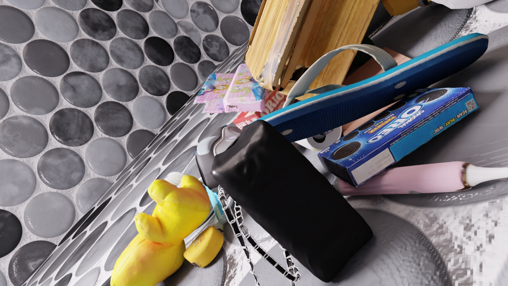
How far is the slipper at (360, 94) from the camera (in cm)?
43.7
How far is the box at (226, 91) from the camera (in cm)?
80.8
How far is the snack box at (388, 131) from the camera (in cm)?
38.8
